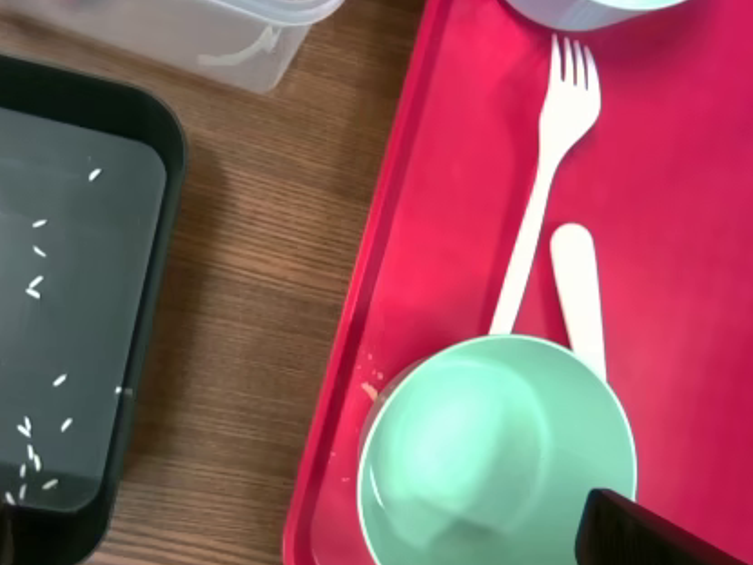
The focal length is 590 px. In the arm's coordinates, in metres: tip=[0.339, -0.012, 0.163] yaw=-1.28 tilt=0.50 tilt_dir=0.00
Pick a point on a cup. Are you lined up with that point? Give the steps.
Cup: at (501, 435)
Spot straight below the gripper: (238, 391)
Gap right in the image ≈ 0.124 m
Gap up in the image ≈ -0.021 m
Image right, in the arm's axes = (cos(yaw), sin(yaw)) = (cos(-1.28), sin(-1.28)) = (0.287, -0.958)
Image up, in the arm's axes = (-sin(yaw), cos(yaw)) = (0.958, 0.287)
Move = gap right × image right + gap up × image up = 0.124 × (0.287, -0.958) + (-0.021) × (0.958, 0.287) = (0.015, -0.125) m
New position = tip + move = (0.339, -0.012) + (0.015, -0.125) = (0.354, -0.137) m
Distance to move = √(0.015² + (-0.125)²) = 0.126 m
Lined up (within 0.02 m)? 0.126 ≥ 0.02, so no
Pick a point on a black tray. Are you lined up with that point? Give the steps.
Black tray: at (40, 124)
Spot straight below the gripper: (238, 391)
Gap right in the image ≈ -0.086 m
Gap up in the image ≈ 0.115 m
Image right, in the arm's axes = (cos(yaw), sin(yaw)) = (cos(-1.28), sin(-1.28)) = (0.287, -0.958)
Image up, in the arm's axes = (-sin(yaw), cos(yaw)) = (0.958, 0.287)
Move = gap right × image right + gap up × image up = -0.086 × (0.287, -0.958) + 0.115 × (0.958, 0.287) = (0.085, 0.115) m
New position = tip + move = (0.339, -0.012) + (0.085, 0.115) = (0.424, 0.103) m
Distance to move = √(0.085² + 0.115²) = 0.143 m
Lined up (within 0.02 m)? 0.143 ≥ 0.02, so no
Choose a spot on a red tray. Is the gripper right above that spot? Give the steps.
Red tray: at (719, 175)
Spot straight below the gripper: (238, 391)
Gap right in the image ≈ 0.249 m
Gap up in the image ≈ 0.109 m
Image right, in the arm's axes = (cos(yaw), sin(yaw)) = (cos(-1.28), sin(-1.28)) = (0.287, -0.958)
Image up, in the arm's axes = (-sin(yaw), cos(yaw)) = (0.958, 0.287)
Move = gap right × image right + gap up × image up = 0.249 × (0.287, -0.958) + 0.109 × (0.958, 0.287) = (0.176, -0.207) m
New position = tip + move = (0.339, -0.012) + (0.176, -0.207) = (0.515, -0.219) m
Distance to move = √(0.176² + (-0.207)²) = 0.272 m
Lined up (within 0.02 m)? 0.272 ≥ 0.02, so no
